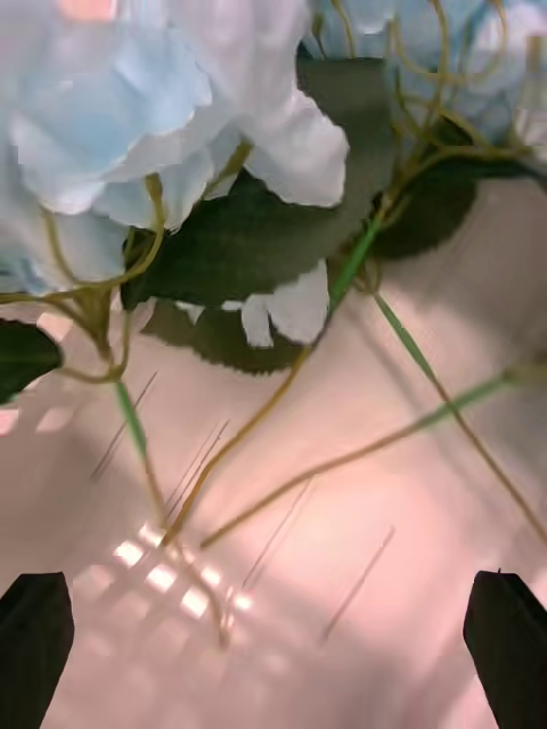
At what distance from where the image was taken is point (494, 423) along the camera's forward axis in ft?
0.759

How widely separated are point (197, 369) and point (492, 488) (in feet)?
0.555

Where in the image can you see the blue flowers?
(171,125)

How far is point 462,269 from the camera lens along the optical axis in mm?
239

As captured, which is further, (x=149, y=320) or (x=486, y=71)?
(x=149, y=320)

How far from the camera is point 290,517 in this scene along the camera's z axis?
0.243m

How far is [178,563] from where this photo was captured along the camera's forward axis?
9.78 inches

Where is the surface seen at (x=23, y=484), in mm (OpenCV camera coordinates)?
(-144, 70, 257)

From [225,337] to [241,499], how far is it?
0.090 metres

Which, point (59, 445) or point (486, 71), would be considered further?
point (59, 445)

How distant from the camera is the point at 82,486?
256 mm

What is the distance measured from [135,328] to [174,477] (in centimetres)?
8.8

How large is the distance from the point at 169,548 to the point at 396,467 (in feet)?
0.437

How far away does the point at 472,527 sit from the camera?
229 millimetres

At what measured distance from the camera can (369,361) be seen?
0.243 meters

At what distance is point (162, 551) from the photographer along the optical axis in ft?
0.820

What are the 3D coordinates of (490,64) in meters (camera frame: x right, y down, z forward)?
(0.098, -0.135, 0.198)
